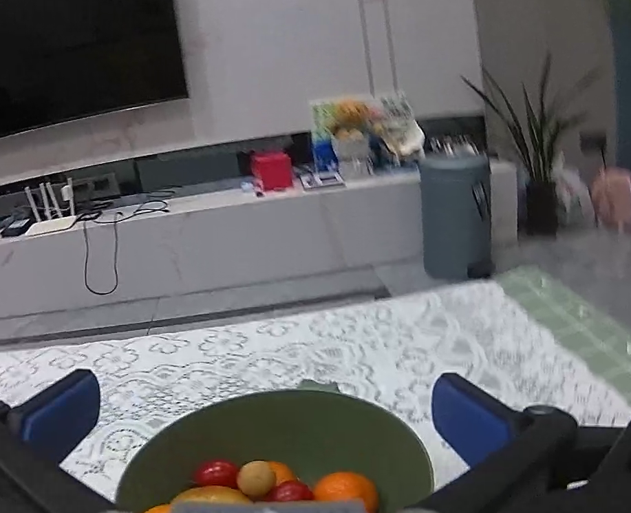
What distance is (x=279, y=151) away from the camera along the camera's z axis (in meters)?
2.060

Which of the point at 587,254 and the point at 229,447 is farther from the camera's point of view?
the point at 587,254

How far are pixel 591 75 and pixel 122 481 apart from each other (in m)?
2.514

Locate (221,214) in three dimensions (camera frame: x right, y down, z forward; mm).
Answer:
(-330, -149, 1808)

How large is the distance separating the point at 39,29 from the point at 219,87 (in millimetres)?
756

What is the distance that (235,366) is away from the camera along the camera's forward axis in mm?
583

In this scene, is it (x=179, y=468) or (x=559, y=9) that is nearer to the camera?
(x=179, y=468)

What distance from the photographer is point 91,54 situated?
169.8cm

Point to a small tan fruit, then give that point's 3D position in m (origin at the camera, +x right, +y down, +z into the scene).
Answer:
(257, 476), at (-0.037, 0.150, 0.327)

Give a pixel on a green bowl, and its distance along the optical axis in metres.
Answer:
(345, 413), 0.369 metres

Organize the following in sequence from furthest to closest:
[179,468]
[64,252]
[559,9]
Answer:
1. [559,9]
2. [64,252]
3. [179,468]

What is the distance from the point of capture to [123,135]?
6.246 ft

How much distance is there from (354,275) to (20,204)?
4.578 feet

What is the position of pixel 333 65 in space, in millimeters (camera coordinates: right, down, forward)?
(80, -751, 1947)

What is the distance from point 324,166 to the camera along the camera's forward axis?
203.7cm

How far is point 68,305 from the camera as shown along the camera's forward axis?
5.951 ft

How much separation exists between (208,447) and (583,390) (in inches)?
14.15

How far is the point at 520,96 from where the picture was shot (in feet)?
6.767

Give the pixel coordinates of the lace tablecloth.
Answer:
(276, 348)

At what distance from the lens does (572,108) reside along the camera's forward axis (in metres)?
2.133
